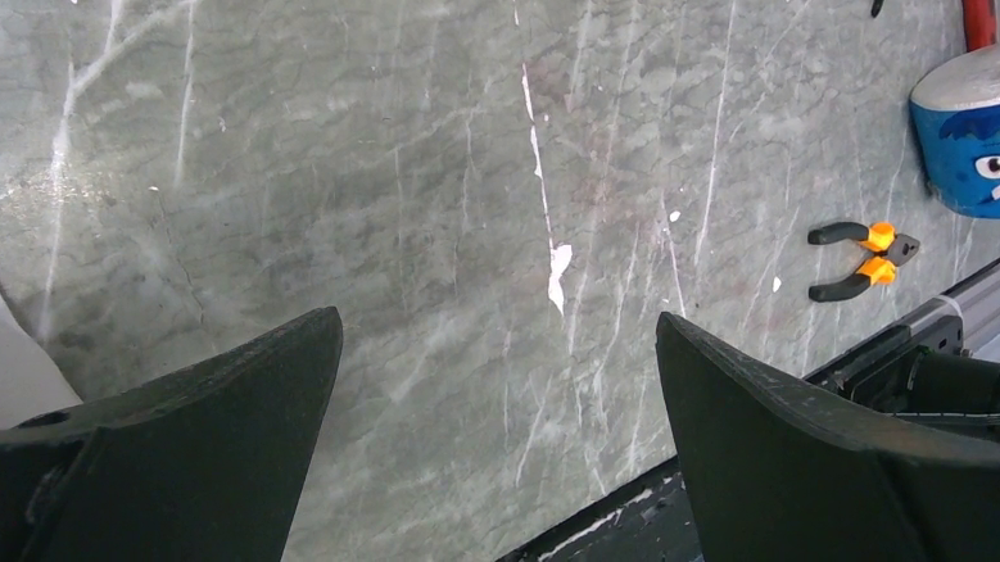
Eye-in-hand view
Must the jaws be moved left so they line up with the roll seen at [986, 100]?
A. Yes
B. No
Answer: B.
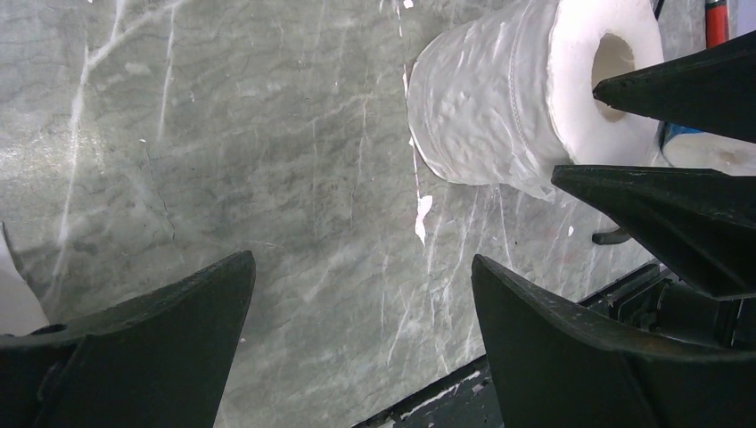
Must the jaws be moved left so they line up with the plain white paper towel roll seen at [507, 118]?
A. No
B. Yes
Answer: A.
